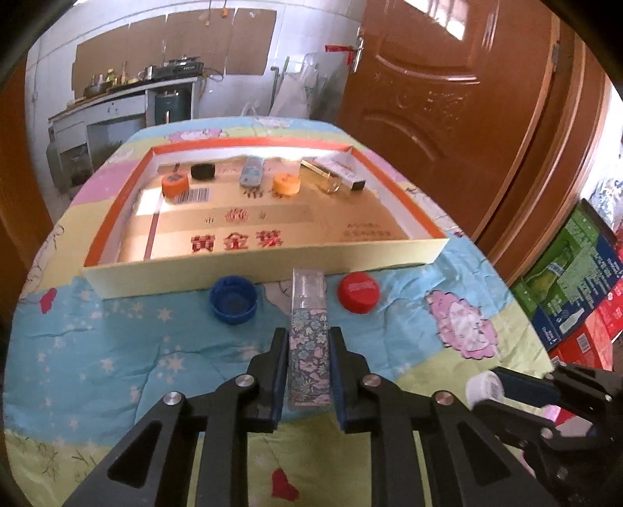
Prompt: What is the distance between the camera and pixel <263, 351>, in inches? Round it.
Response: Approximately 5 in.

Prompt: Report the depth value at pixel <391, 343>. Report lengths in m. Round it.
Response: Approximately 0.15 m.

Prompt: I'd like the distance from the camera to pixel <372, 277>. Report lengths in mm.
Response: Approximately 185 mm.

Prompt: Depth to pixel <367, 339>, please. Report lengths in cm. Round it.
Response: Approximately 15 cm.

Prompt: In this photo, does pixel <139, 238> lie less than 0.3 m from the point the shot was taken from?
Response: Yes.

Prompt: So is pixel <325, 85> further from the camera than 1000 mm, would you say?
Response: Yes.

